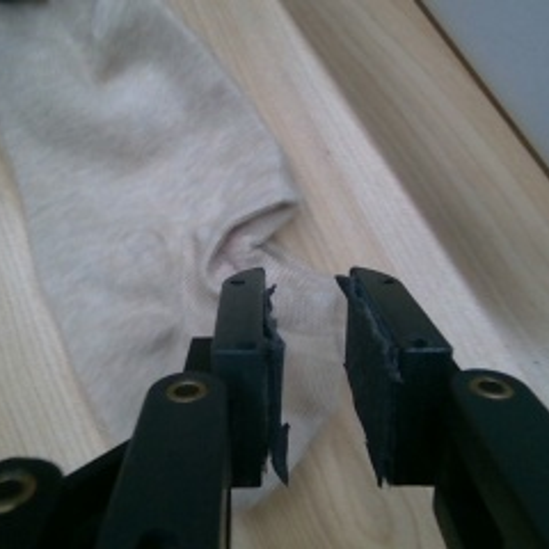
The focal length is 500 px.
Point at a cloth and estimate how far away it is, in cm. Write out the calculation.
Pixel: (145, 156)
Edge pixels: (37, 273), (290, 173)
Apparent span = √((290 − 37)² + (273 − 173)²) = 272 px
True span ≈ 8.9 cm
Distance = focal length × true span ÷ apparent span = 500 × 8.9 ÷ 272 = 16.4 cm
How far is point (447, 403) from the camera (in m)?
0.069
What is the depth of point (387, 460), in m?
0.076
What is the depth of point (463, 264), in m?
0.159
